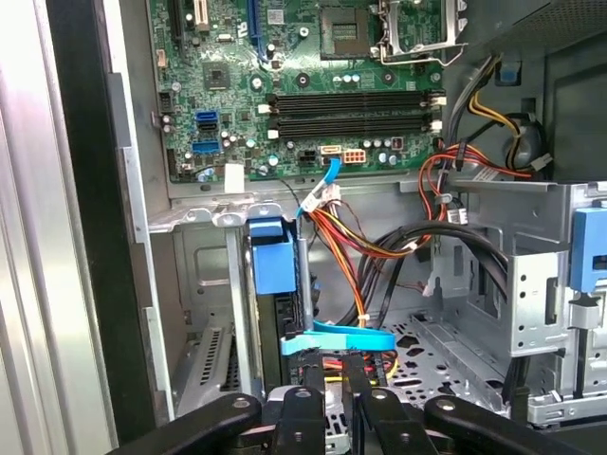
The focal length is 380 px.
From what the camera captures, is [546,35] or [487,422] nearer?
[487,422]

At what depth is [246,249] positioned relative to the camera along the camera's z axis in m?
0.207

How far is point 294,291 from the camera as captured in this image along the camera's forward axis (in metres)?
0.205

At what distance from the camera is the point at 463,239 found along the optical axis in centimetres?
27.6

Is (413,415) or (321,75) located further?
(321,75)

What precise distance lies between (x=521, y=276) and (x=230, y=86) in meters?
0.259

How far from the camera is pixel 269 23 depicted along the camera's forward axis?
0.313m

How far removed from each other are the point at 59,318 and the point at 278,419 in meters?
0.325

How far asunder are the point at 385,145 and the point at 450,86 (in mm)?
91

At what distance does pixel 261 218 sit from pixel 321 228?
10.7 cm

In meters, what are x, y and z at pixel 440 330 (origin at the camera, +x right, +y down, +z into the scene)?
(0.132, 0.094, 0.359)

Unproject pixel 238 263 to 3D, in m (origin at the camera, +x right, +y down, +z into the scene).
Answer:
(-0.034, 0.017, 0.200)

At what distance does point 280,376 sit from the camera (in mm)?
213

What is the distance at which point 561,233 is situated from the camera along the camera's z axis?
21.6 cm

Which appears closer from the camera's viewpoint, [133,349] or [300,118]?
[133,349]

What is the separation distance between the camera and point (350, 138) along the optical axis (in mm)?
333

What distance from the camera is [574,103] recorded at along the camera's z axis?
0.328 metres

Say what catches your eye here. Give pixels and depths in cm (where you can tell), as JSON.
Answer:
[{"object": "green board", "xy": [313, 85], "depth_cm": 32.4}, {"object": "disk", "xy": [275, 313], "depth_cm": 20.8}, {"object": "cables", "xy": [379, 246]}]
